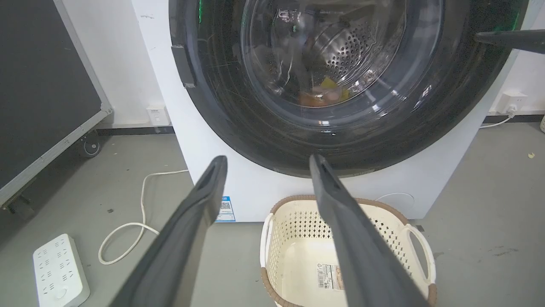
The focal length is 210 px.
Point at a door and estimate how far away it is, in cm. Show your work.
Position in the image: (221, 106)
Edges: (186, 88), (488, 88)
Size in the image = 488 - 186 = 302 px
Actual size ~ 47.8 cm
Distance = focal length * actual size / size in the image = 210 * 47.8 / 302 = 33.2 cm
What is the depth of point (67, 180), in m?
0.858
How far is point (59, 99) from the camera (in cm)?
76.5
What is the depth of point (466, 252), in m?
0.520
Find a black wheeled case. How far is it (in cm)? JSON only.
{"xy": [42, 85], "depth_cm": 70.1}
